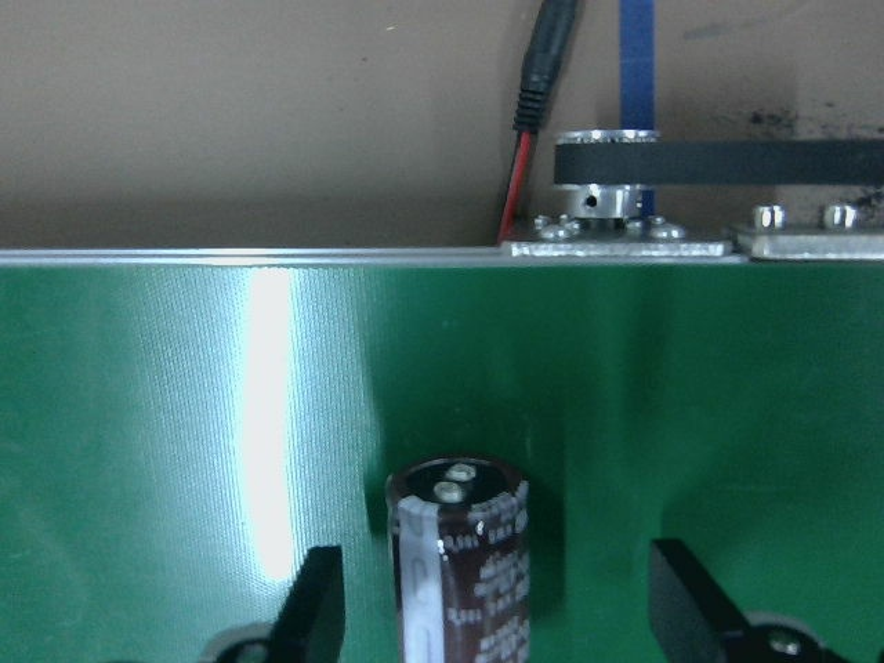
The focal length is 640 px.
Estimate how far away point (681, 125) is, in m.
0.192
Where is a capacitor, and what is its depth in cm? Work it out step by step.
Position in the image: (459, 510)
Edges: (394, 562), (528, 558)
Apparent size = √((528 - 394)² + (562 - 558)²) = 134 px
Physical size ≈ 2.9 cm
Distance = focal length · physical size / apparent size = 640 · 2.9 / 134 = 13.9 cm
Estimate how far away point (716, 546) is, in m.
0.152
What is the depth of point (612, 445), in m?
0.148
